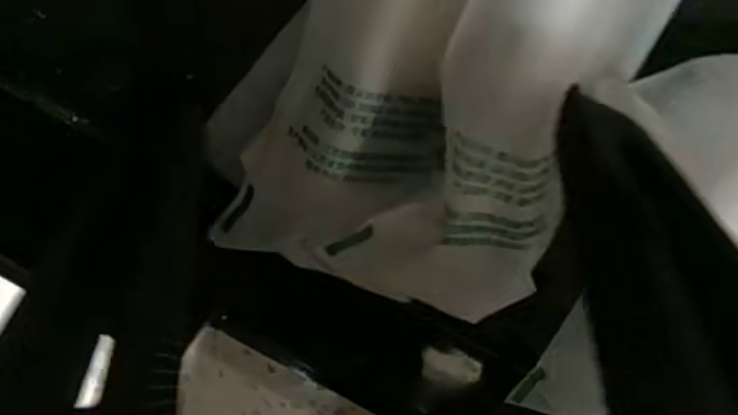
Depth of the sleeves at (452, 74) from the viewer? Roughly 5.6 inches from the viewpoint.
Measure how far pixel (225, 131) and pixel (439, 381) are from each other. Close to 2.3 inches.
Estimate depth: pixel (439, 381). Maybe 6.6 inches.
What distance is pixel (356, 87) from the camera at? Somewhere near 5.7 inches.
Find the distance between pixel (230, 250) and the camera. Looks like 6.6 inches.
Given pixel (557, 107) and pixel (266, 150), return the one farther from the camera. Pixel (266, 150) is the farther one.
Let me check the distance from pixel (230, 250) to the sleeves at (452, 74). ~2.1 inches
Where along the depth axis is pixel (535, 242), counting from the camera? Estimated at 6.0 inches.
